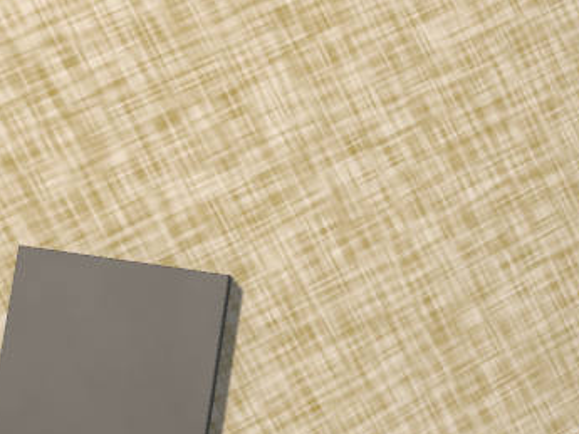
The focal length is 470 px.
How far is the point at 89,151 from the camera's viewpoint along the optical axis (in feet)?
1.003

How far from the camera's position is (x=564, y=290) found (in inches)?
12.11

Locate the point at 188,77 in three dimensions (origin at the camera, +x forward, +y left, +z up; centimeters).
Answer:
(31.7, 6.3, 8.5)

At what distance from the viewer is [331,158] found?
31.4 centimetres

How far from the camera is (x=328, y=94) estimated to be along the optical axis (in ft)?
1.052

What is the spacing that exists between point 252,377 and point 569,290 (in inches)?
8.80

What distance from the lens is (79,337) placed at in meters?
0.263

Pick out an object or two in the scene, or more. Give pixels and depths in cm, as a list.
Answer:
- box [103, 376]: 26.0 cm

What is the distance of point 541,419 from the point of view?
0.957ft

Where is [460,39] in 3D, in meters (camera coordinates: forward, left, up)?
(0.333, -0.117, 0.119)

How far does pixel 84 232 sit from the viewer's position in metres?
0.297

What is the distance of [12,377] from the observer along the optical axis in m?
0.257

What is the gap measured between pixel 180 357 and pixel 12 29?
22.4cm
